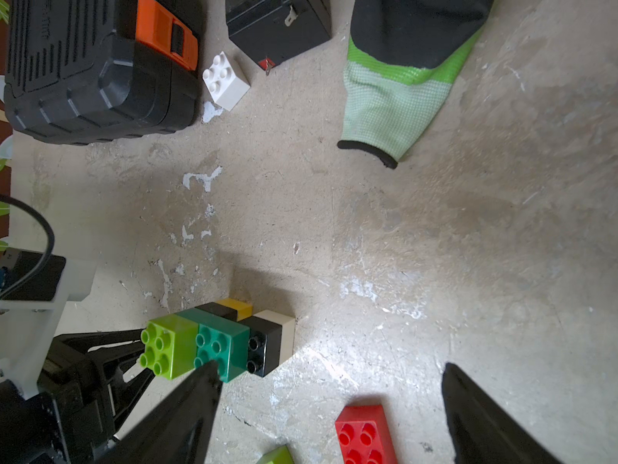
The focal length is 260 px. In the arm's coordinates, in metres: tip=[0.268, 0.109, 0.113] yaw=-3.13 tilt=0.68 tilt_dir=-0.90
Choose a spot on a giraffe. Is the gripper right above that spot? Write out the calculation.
Giraffe: pixel (216, 345)
Going straight down, the gripper lands at: (390, 314)
Offset right in the image ≈ -0.103 m
Offset up in the image ≈ -0.019 m
Image right, in the arm's axes = (cos(yaw), sin(yaw)) = (cos(-3.13), sin(-3.13)) = (-1.000, -0.012)
Image up, in the arm's axes = (-sin(yaw), cos(yaw)) = (0.012, -1.000)
Move = offset right × image right + offset up × image up = -0.103 × (-1.000, -0.012) + (-0.019) × (0.012, -1.000) = (0.103, 0.020) m
Target = tip + move = (0.268, 0.109) + (0.103, 0.020) = (0.371, 0.129) m
Length of the move = √(0.103² + 0.020²) = 0.105 m
Lined up (within 0.02 m)? 0.105 ≥ 0.02, so no
